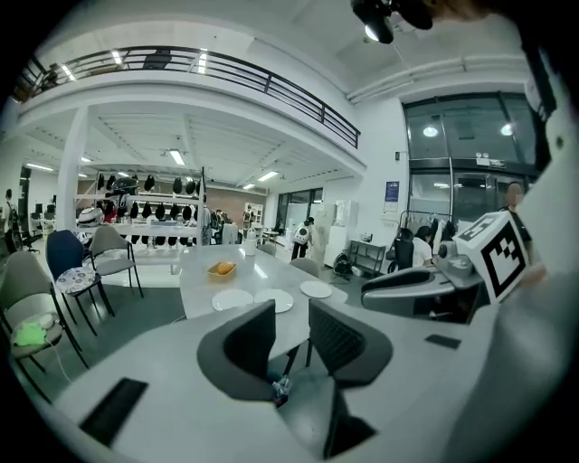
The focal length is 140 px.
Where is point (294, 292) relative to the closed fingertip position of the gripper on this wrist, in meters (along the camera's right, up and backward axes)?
(0.015, -0.215, -0.481)

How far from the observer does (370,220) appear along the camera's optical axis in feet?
9.451

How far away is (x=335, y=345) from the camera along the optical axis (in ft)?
0.204

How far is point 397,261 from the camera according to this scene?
5.252 ft

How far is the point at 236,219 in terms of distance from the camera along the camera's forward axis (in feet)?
18.217

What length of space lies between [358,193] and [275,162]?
240.6cm

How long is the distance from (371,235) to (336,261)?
38.62 inches

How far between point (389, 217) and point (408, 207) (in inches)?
18.01

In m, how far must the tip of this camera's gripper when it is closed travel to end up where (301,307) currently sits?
0.438

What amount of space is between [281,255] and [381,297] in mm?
4187

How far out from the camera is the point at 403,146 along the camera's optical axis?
83.67 inches

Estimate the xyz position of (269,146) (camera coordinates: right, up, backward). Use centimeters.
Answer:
(-45.7, 196.6, -276.5)

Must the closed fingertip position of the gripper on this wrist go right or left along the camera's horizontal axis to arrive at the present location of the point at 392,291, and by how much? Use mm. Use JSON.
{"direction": "right", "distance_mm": 105}

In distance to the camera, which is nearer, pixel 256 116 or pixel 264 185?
pixel 256 116

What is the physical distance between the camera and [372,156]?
2.799 m

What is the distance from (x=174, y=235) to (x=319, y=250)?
124.47 inches

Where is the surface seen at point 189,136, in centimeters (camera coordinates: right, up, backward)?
(-199.1, 195.3, -201.1)

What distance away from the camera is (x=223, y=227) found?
2192 millimetres

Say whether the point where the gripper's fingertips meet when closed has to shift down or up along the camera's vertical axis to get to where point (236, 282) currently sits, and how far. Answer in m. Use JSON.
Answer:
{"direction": "down", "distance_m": 0.181}

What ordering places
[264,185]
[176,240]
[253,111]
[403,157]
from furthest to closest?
1. [264,185]
2. [403,157]
3. [176,240]
4. [253,111]

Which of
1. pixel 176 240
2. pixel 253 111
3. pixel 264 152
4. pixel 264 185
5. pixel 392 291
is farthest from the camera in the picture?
pixel 264 185

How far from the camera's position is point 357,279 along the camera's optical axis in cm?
251.5

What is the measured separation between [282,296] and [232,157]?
400.7 cm

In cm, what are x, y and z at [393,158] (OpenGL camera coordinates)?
(231.2, 166.2, -235.6)

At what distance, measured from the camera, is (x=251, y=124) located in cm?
160.1

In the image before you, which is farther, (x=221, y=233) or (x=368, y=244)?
(x=368, y=244)

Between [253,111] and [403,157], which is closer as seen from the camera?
[253,111]
